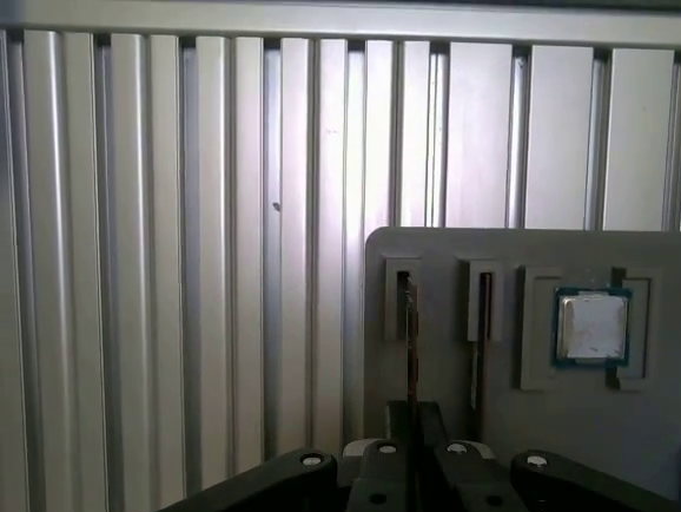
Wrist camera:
Prompt: teleop here, will the small square processor fit between the pads at 0.05 m open?
Response: Yes

Prompt: what is distance of the small square processor to the camera
Report lengths in m. Roughly is fine. Use a full sentence.
Response: The camera sees the small square processor at a depth of 0.21 m.

